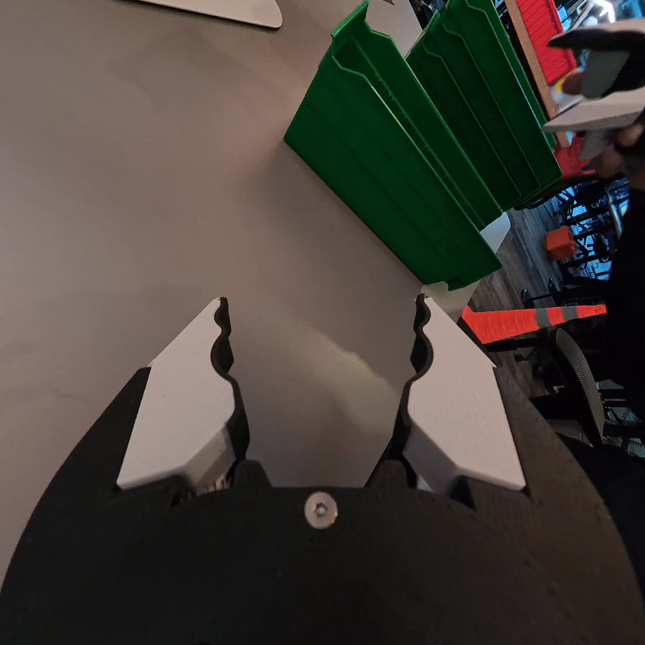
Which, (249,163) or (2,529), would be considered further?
(249,163)

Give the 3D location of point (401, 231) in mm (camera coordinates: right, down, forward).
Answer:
(95, -109, 327)

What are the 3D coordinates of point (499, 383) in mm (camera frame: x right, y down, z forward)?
(52, 18, 80)

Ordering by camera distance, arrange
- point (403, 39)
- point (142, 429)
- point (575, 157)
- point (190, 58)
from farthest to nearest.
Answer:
point (575, 157) → point (403, 39) → point (190, 58) → point (142, 429)

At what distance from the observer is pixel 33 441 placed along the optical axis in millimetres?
136

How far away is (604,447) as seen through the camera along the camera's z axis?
0.373m

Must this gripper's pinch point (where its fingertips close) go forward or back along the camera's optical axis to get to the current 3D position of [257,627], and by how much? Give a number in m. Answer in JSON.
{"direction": "back", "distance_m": 0.114}

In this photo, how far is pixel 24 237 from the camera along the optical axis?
151 millimetres

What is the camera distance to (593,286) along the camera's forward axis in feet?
9.546

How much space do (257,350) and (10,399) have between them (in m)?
0.134

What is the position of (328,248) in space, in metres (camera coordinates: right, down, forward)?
(0.006, -0.081, 0.295)

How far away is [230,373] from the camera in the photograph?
203mm

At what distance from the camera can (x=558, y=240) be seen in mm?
4005

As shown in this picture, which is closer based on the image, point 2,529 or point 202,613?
point 202,613

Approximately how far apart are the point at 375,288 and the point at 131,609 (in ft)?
1.031

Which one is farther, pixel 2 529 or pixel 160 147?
pixel 160 147

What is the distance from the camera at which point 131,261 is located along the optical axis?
18.0 cm

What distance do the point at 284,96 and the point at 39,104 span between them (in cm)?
22.4

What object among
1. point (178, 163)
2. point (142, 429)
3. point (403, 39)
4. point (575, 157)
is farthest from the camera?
point (575, 157)

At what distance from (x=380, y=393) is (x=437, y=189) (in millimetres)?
215

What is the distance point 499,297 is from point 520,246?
1.298 metres

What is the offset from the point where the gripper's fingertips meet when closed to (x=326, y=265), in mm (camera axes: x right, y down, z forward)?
(4, -45, 136)

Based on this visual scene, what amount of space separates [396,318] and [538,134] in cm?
33.0

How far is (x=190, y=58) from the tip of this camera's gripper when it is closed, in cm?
26.5

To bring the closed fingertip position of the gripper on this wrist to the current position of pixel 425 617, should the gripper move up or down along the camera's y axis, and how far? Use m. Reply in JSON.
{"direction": "down", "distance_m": 0.057}

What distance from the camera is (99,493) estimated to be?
55mm

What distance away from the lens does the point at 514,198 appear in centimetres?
44.6
